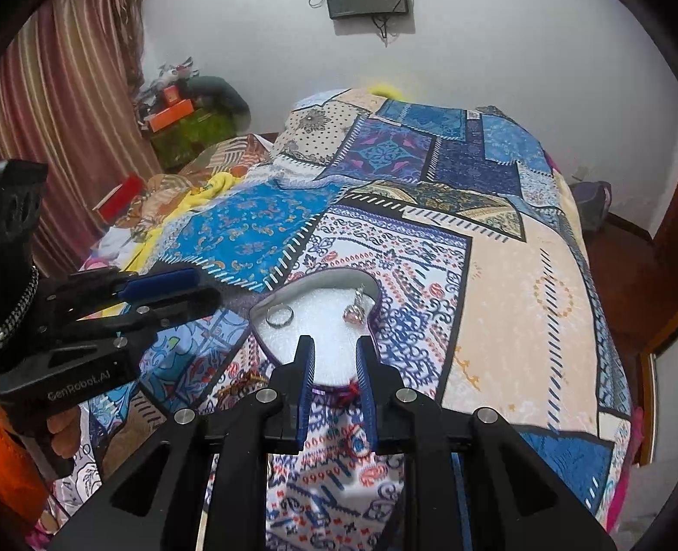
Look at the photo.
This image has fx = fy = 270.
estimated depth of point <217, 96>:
126.3 cm
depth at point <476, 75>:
91.5 cm
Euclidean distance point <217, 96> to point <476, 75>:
149.0 cm
